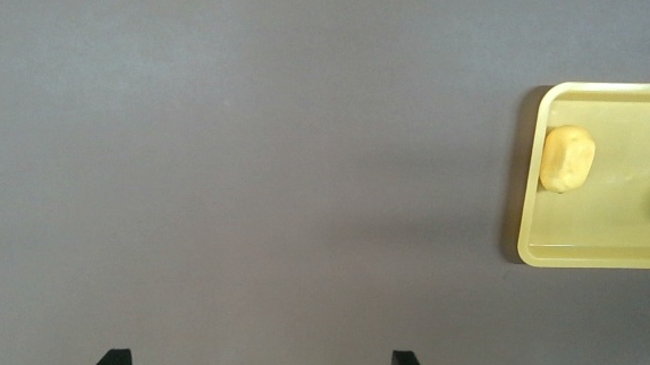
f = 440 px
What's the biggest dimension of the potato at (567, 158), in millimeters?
about 90 mm
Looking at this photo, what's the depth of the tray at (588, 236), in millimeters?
about 652 mm
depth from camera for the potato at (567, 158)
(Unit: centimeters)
about 57.9 cm
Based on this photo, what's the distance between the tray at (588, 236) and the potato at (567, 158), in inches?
about 6.0 in
